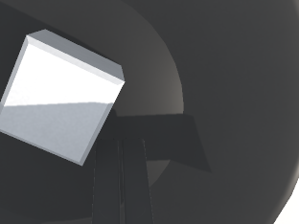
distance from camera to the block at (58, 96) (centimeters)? Roughly 7.0 centimeters.
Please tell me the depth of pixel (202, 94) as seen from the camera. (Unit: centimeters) I'd say 9.7 centimeters.
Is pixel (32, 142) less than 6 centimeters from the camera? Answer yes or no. no
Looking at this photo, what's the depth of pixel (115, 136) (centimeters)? Roughly 10.1 centimeters from the viewpoint.
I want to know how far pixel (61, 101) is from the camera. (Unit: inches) 2.8 inches.
